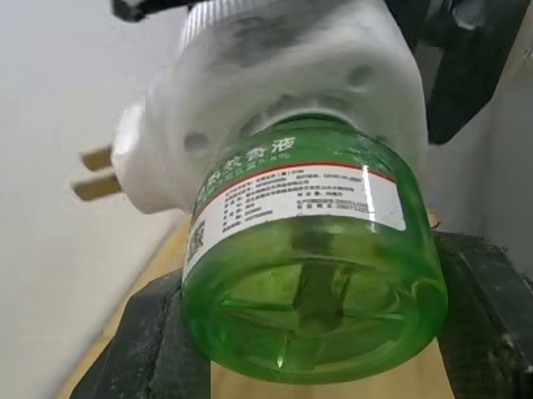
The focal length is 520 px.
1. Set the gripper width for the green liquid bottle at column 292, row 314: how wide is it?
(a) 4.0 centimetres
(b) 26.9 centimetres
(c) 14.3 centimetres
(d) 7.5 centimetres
(a)
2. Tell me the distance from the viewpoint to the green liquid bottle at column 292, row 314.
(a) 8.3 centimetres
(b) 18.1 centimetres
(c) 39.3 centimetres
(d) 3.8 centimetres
(a)
